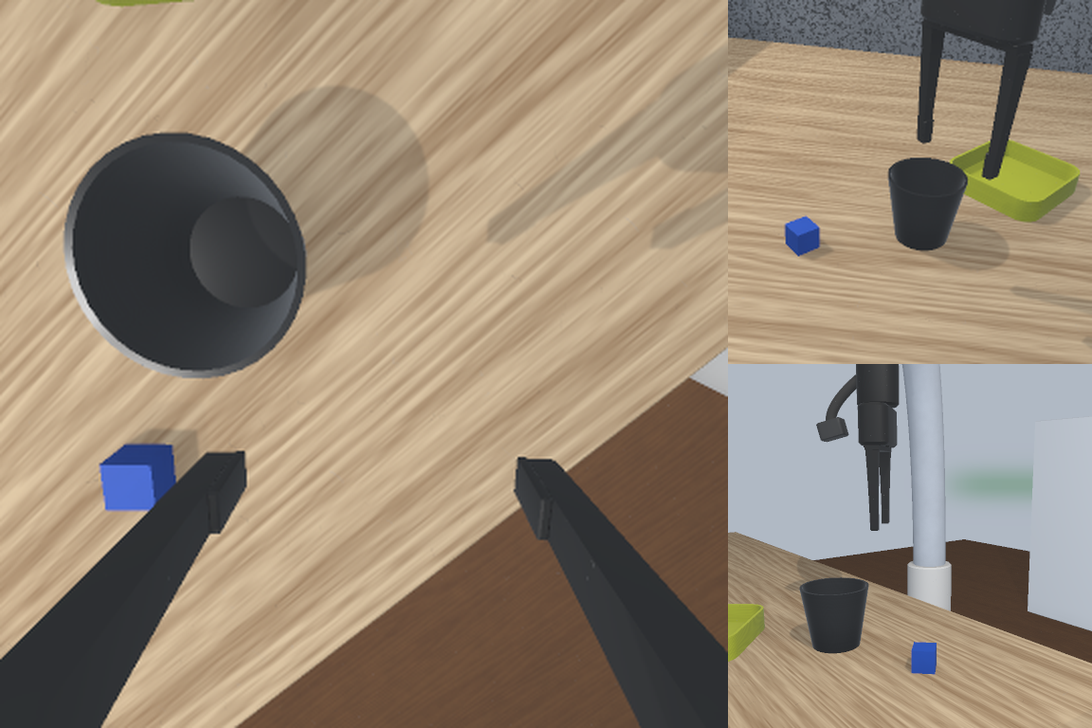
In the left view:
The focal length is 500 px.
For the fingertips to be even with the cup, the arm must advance thirteen centimetres.
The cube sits eighteen centimetres from the gripper's fingertips.
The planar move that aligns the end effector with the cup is ten centimetres left and five centimetres up.
